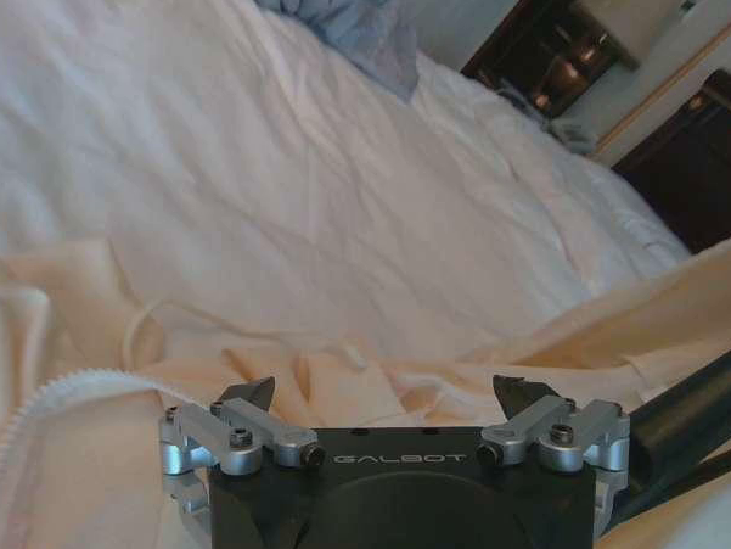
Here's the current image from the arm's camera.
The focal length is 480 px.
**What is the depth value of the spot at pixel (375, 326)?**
42.4 cm

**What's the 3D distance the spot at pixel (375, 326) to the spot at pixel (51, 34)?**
36.5 cm

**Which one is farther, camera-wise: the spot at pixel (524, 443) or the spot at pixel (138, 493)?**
The spot at pixel (138, 493)

